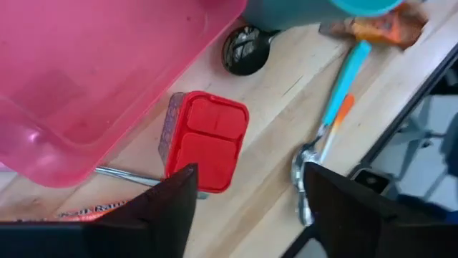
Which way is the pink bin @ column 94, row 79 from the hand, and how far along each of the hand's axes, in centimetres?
It's 12.6 centimetres to the left, 3.0 centimetres up and 10.0 centimetres forward.
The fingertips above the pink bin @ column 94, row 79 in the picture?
No.
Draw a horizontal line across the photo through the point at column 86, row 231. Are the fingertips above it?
Yes.
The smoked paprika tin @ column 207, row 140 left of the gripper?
yes
